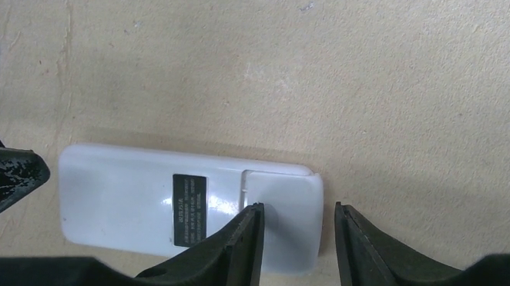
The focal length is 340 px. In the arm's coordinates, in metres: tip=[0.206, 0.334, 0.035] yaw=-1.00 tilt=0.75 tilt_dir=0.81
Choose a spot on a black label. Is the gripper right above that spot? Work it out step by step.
Black label: pixel (190, 185)
Going straight down, the gripper lands at: (301, 207)
Error right in the picture ~ -0.054 m
Error up in the picture ~ 0.009 m
Picture right, in the arm's axes = (cos(yaw), sin(yaw)) = (cos(-1.00), sin(-1.00)) = (0.540, -0.841)
Picture up, in the arm's axes = (-sin(yaw), cos(yaw)) = (0.841, 0.540)
Move = error right * picture right + error up * picture up = -0.054 * (0.540, -0.841) + 0.009 * (0.841, 0.540) = (-0.022, 0.050) m
New position = tip + move = (0.206, 0.334) + (-0.022, 0.050) = (0.184, 0.384) m
Distance to move = sqrt((-0.022)**2 + 0.050**2) = 0.055 m
Lined up (within 0.02 m)? 0.055 >= 0.02, so no
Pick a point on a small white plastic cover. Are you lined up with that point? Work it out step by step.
Small white plastic cover: pixel (115, 177)
Going straight down, the gripper lands at: (301, 207)
Error right in the picture ~ -0.095 m
Error up in the picture ~ 0.012 m
Picture right, in the arm's axes = (cos(yaw), sin(yaw)) = (cos(-1.00), sin(-1.00)) = (0.540, -0.841)
Picture up, in the arm's axes = (-sin(yaw), cos(yaw)) = (0.841, 0.540)
Move = error right * picture right + error up * picture up = -0.095 * (0.540, -0.841) + 0.012 * (0.841, 0.540) = (-0.041, 0.086) m
New position = tip + move = (0.206, 0.334) + (-0.041, 0.086) = (0.165, 0.420) m
Distance to move = sqrt((-0.041)**2 + 0.086**2) = 0.095 m
Lined up (within 0.02 m)? 0.095 >= 0.02, so no
